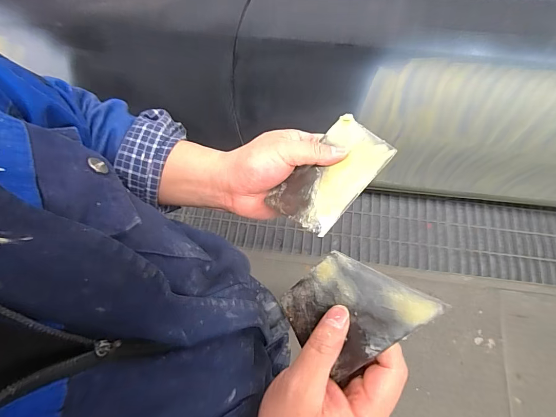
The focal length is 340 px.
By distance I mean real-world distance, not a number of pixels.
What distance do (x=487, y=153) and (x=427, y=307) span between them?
83.6 cm

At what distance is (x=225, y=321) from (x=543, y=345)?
151.7cm

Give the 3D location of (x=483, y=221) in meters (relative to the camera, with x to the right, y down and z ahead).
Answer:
(0.876, 0.054, 1.472)

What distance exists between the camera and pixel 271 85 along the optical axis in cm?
77.8

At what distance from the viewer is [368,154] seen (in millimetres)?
306

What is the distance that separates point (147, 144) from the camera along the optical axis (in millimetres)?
346

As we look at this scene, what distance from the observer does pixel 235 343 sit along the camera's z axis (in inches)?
10.18

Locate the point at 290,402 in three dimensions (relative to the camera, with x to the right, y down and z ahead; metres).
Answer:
(0.008, 0.120, 0.212)

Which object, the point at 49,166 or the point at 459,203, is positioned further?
the point at 459,203

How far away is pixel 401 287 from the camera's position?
0.702 ft

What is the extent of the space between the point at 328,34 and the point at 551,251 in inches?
53.32

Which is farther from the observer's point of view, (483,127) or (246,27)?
(483,127)

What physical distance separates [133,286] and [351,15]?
66.9cm

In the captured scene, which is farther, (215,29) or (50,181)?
(215,29)

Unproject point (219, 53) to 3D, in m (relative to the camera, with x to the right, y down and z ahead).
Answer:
(-0.124, -0.333, 0.739)

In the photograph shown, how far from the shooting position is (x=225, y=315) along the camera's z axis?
0.867 ft

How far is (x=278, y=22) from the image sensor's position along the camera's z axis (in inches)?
27.03

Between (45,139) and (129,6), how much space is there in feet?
2.089

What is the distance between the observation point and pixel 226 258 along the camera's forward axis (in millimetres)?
349

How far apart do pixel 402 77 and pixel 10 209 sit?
73.8 centimetres

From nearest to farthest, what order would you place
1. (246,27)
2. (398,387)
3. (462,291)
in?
(398,387) → (246,27) → (462,291)

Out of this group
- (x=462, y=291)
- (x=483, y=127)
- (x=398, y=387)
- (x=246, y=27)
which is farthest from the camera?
(x=462, y=291)

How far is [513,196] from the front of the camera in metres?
1.093
